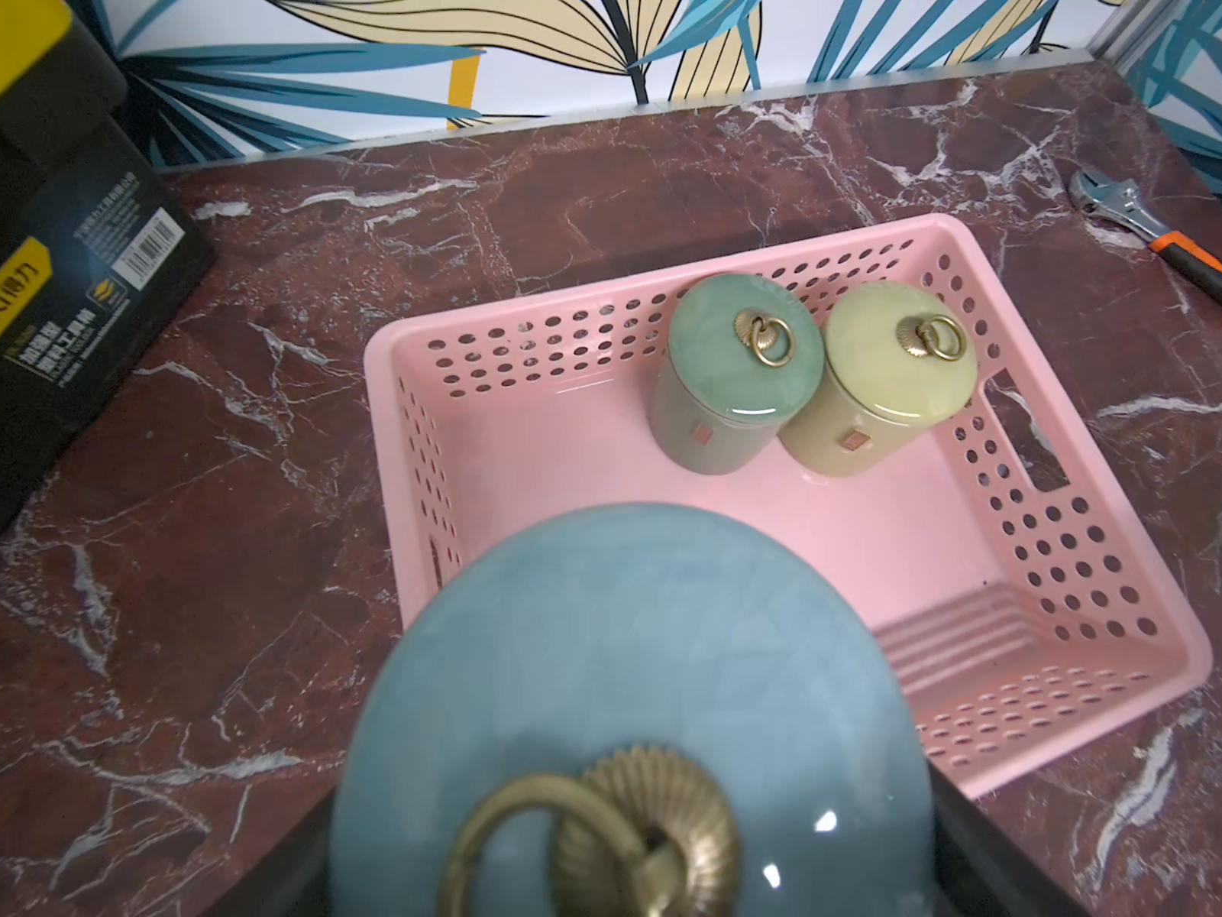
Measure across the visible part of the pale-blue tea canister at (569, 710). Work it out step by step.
True size ≈ 7.3 cm
Edges: (363, 710), (909, 710)
Size in the image = 909 - 363 = 546 px
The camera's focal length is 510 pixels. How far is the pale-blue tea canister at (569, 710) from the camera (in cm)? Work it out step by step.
Depth = focal length × true size / size in the image = 510 × 7.3 / 546 = 6.8 cm
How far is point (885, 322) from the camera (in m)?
0.260
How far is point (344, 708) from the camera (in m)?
0.261
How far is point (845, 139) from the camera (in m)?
0.442
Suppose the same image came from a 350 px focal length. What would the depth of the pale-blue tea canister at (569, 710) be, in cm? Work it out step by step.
Depth = focal length × true size / size in the image = 350 × 7.3 / 546 = 4.7 cm
